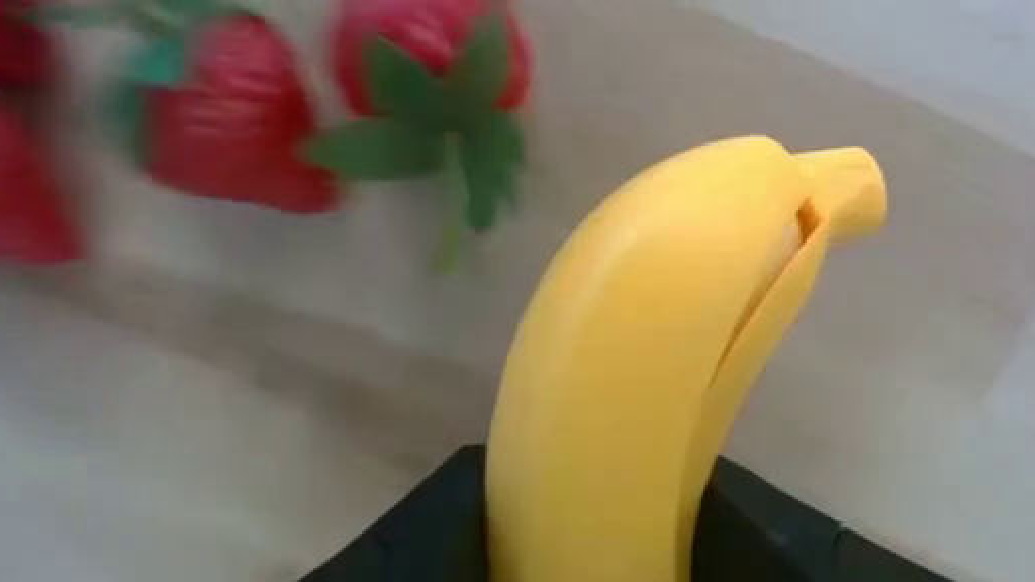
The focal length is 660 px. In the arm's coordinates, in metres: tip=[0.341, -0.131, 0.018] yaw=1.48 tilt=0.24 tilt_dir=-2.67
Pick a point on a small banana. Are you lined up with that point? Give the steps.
Small banana: at (651, 465)
Where the gripper would land: (600, 471)
Offset right in the image ≈ 0.006 m
Offset up in the image ≈ 0.010 m
Image right, in the arm's axes = (cos(yaw), sin(yaw)) = (cos(1.48), sin(1.48)) = (0.091, 0.996)
Image up, in the arm's axes = (-sin(yaw), cos(yaw)) = (-0.996, 0.091)
Move = offset right * image right + offset up * image up = 0.006 * (0.091, 0.996) + 0.010 * (-0.996, 0.091) = (-0.009, 0.007) m
New position = tip + move = (0.341, -0.131) + (-0.009, 0.007) = (0.332, -0.124) m
Distance to move = sqrt((-0.009)^2 + 0.007^2) = 0.011 m
Lined up (within 0.02 m)? 0.011 < 0.02, so yes
